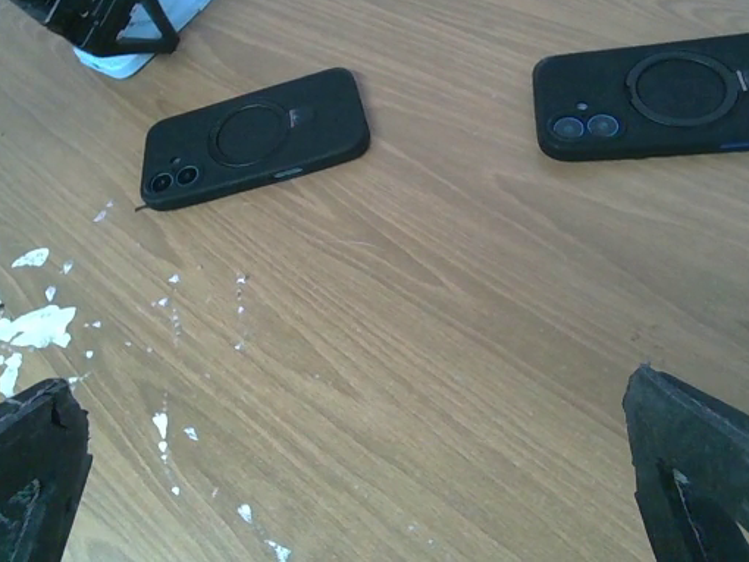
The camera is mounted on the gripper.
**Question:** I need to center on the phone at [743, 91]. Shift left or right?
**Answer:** Right.

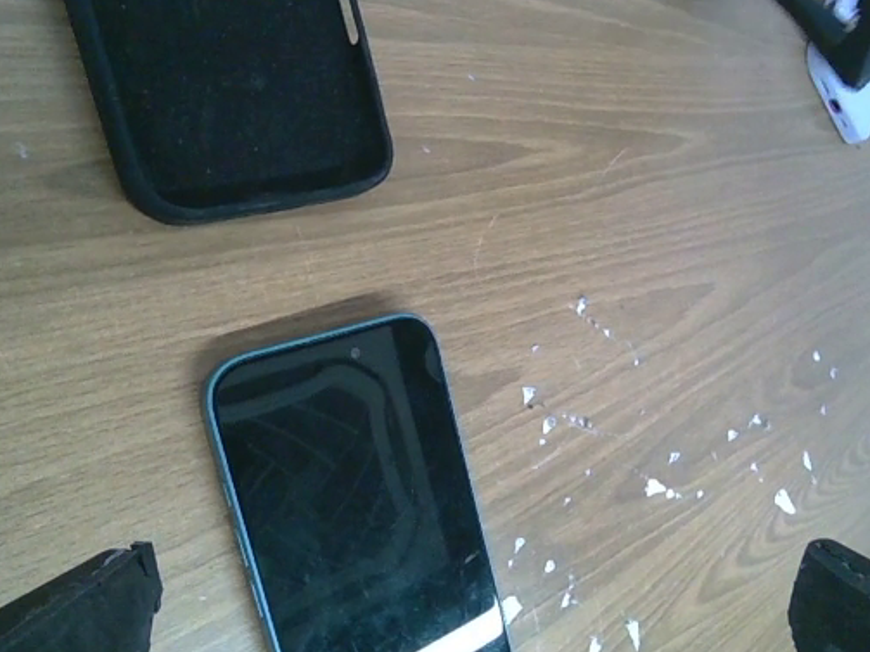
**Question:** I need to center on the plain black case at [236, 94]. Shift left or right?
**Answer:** Left.

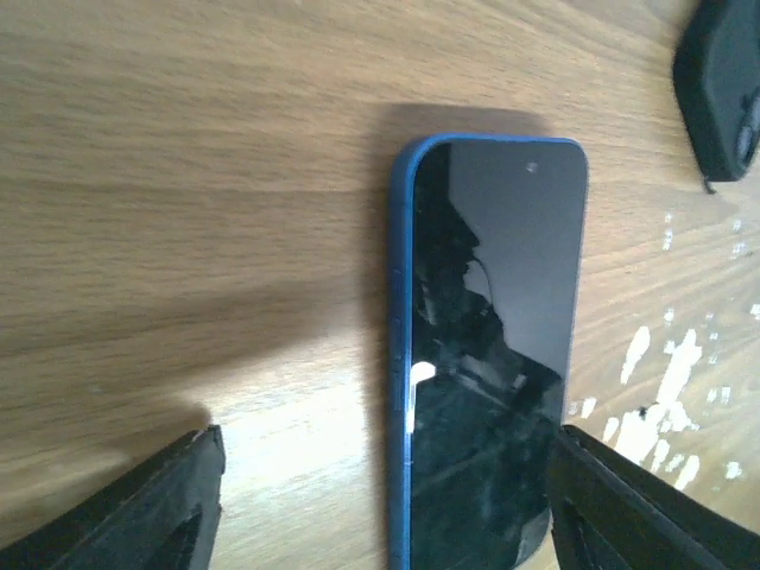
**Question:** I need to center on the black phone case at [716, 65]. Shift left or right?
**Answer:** Right.

